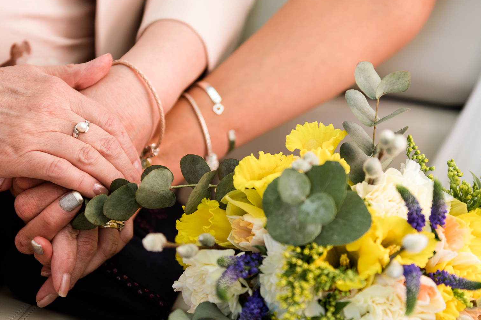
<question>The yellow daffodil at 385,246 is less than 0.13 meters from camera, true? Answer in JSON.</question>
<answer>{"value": false}</answer>
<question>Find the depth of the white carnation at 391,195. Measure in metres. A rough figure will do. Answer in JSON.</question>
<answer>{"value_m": 0.29}</answer>
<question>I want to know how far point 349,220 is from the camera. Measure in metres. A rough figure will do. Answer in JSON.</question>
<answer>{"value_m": 0.26}</answer>
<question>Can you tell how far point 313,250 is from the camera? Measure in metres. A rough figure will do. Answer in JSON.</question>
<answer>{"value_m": 0.26}</answer>
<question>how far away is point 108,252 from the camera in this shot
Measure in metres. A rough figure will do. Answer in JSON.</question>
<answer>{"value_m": 0.42}</answer>
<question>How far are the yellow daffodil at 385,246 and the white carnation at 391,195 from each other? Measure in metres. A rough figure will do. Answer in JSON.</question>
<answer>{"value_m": 0.03}</answer>
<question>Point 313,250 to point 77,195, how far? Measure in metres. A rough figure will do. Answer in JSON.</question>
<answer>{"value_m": 0.20}</answer>
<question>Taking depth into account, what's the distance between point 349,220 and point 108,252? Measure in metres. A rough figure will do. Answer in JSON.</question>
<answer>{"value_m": 0.22}</answer>
